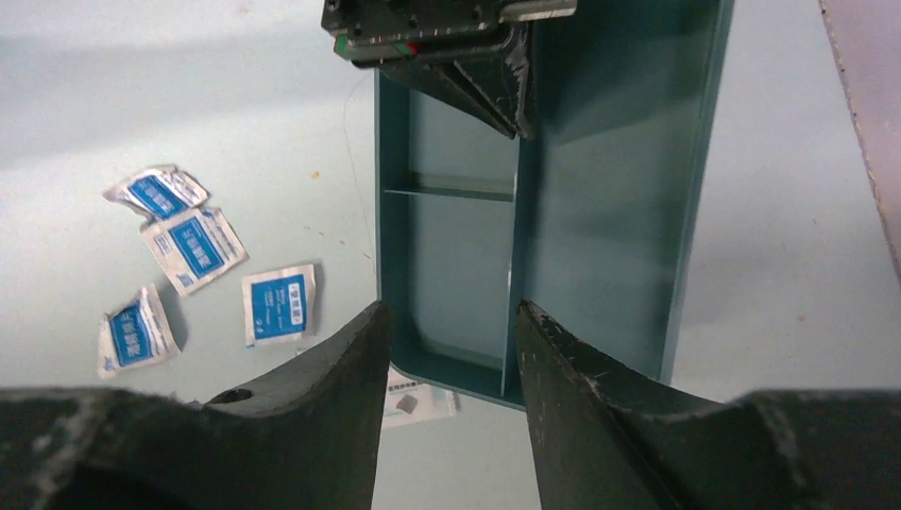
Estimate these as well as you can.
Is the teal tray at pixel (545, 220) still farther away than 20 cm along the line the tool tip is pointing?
no
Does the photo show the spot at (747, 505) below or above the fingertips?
below
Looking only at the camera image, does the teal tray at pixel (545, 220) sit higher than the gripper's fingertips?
yes
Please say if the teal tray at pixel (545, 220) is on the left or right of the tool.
right
